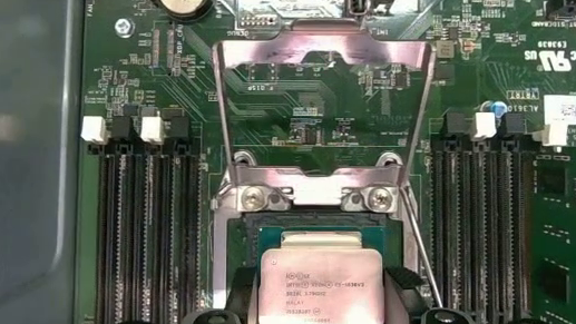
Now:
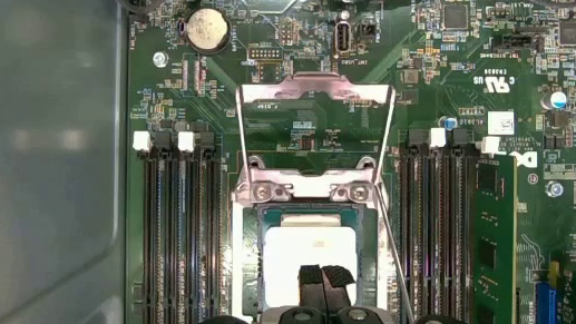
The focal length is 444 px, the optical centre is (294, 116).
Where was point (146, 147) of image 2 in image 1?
[99, 137]
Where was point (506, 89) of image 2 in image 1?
[566, 67]
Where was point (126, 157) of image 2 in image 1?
[78, 154]
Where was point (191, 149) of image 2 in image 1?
[157, 139]
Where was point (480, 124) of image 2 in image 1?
[534, 111]
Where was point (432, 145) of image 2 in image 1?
[478, 135]
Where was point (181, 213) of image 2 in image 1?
[147, 225]
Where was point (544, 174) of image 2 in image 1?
out of view
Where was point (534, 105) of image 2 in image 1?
out of view
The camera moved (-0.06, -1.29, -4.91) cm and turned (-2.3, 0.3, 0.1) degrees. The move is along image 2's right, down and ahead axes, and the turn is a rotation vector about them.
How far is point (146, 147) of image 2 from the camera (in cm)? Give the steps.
In image 1: (99, 137)
Lens distortion: small
With the camera's turn undone = (99, 137) rotated by (2.3, -0.3, -0.1) degrees = (96, 120)
Disparity in x = 96 − 146 = -50 px
Pixels from centre = 96 − 294 = -198 px
Depth = (focal length × move right − pixels from centre × move ahead) ÷ disparity = (444 × (-0.06) − (-198) × (-4.91)) ÷ (-50) = (-26.64 − 972.18) ÷ (-50) = -998.82 ÷ (-50) = 20.0 cm
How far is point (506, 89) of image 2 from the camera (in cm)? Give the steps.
In image 1: (566, 67)
Lens distortion: small
With the camera's turn undone = (566, 67) rotated by (2.3, -0.3, -0.1) degrees = (564, 49)
Disparity in x = 564 − 506 = 58 px
Pixels from centre = 564 − 294 = 270 px
Depth = (focal length × move right − pixels from centre × move ahead) ÷ disparity = (444 × (-0.06) − 270 × (-4.91)) ÷ 58 = (-26.64 − (-1325.7)) ÷ 58 = 1299.06 ÷ 58 = 22.4 cm
